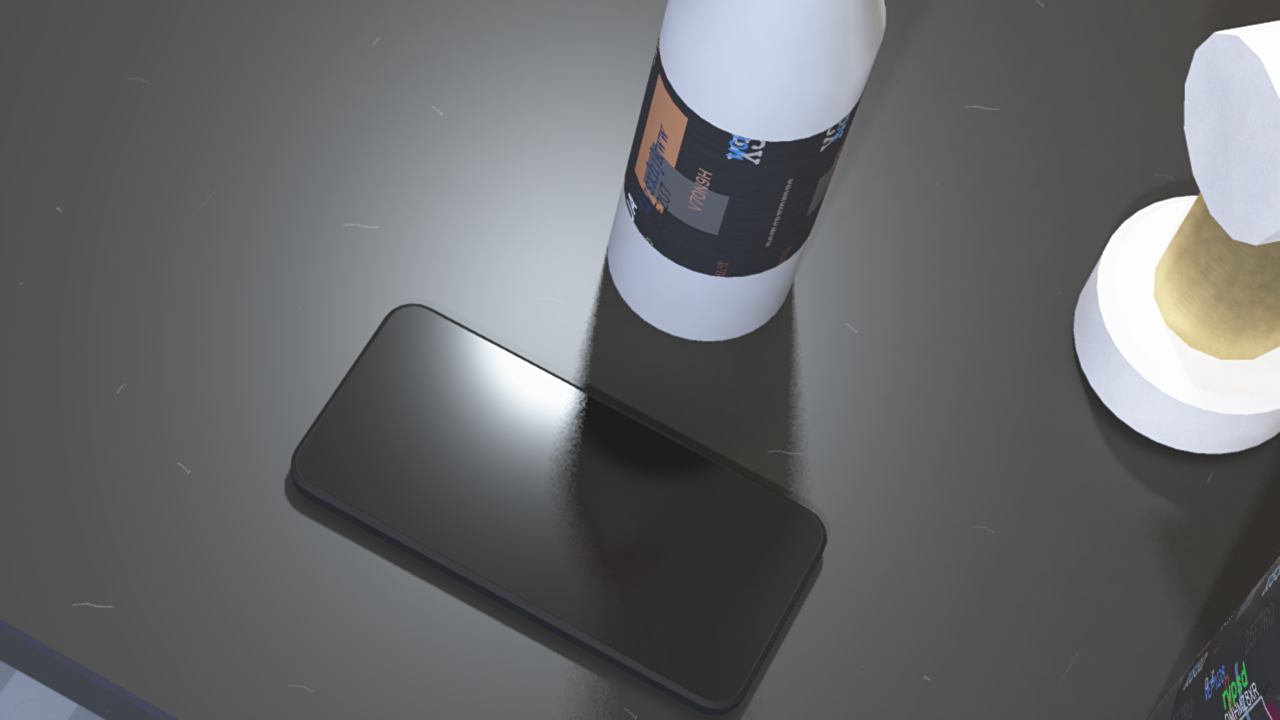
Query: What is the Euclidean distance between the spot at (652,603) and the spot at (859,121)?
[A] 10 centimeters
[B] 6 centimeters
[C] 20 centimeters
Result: [C] 20 centimeters
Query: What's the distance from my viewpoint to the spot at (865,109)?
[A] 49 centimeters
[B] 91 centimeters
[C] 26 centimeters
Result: [B] 91 centimeters
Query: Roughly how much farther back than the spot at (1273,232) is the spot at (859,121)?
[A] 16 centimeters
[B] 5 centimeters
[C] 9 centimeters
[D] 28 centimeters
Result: [A] 16 centimeters
